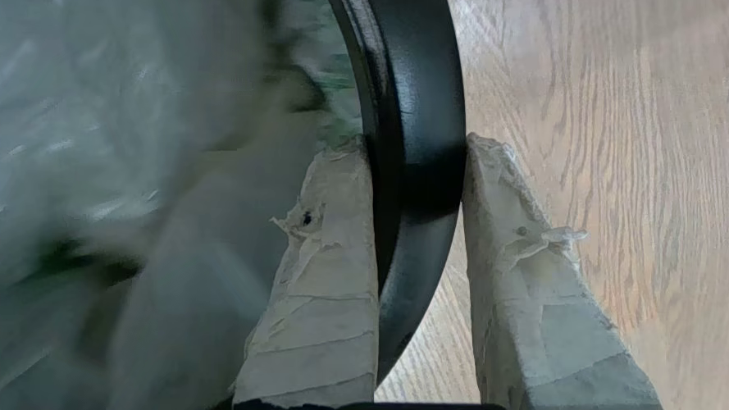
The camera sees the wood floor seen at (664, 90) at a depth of 58 cm.
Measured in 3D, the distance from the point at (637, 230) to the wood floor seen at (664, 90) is 17 cm.
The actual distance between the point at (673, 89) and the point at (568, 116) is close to 14 cm.
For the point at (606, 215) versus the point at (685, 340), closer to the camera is the point at (606, 215).
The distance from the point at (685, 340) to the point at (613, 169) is 32 cm.
